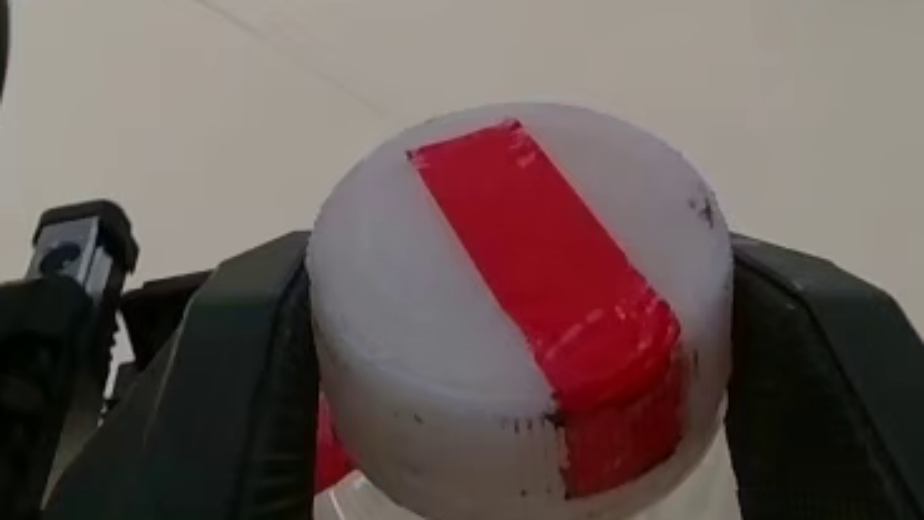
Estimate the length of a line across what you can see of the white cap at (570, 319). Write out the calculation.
True size ≈ 3.4 cm
Endpoints: (318, 336), (729, 309)
Size in pixels = √((729 - 318)² + (336 - 309)²) = 412 px
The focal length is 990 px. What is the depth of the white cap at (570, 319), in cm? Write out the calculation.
Depth = focal length · true size / size in pixels = 990 · 3.4 / 412 = 8.2 cm
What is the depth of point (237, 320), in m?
0.08
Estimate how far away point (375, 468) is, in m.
0.09
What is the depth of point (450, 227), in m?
0.09
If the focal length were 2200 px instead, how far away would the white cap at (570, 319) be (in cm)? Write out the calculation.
Depth = focal length · true size / size in pixels = 2200 · 3.4 / 412 = 18.2 cm
